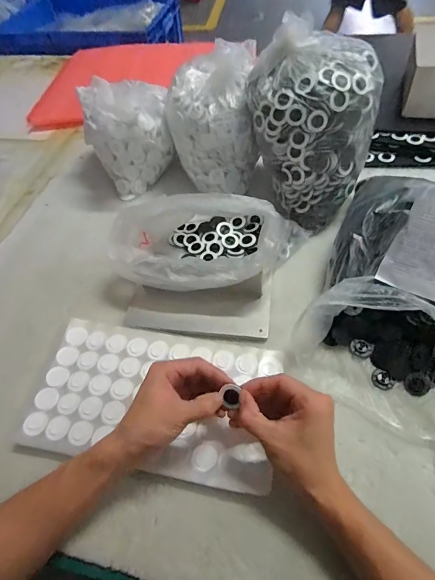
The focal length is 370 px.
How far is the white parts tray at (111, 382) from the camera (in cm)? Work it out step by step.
Opposite edges: (16, 432), (272, 476)
True span ≈ 31.1 cm
Apparent span = √((272 − 16)² + (476 − 432)²) = 260 px
Depth = focal length × true span / apparent span = 370 × 31.1 / 260 = 44.3 cm
